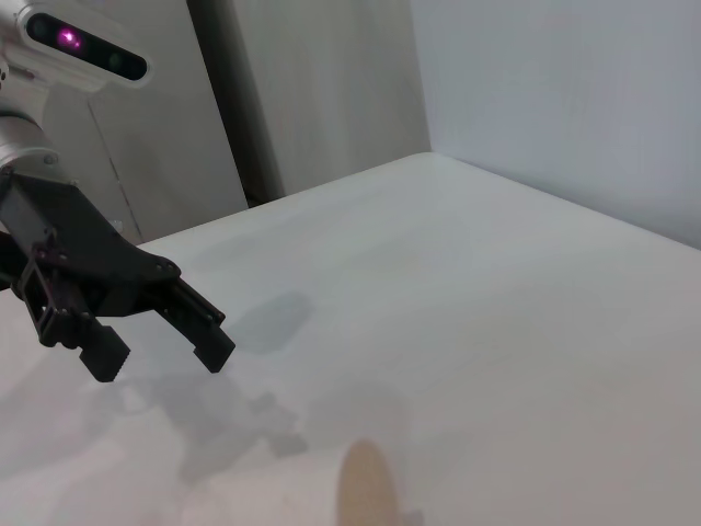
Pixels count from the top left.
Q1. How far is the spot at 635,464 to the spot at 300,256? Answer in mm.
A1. 373

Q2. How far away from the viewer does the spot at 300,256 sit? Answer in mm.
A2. 640

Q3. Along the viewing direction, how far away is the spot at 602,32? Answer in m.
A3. 0.527

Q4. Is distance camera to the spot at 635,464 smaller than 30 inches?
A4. Yes

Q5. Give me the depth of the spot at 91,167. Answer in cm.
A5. 154.5

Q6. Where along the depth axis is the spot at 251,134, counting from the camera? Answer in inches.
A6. 69.2

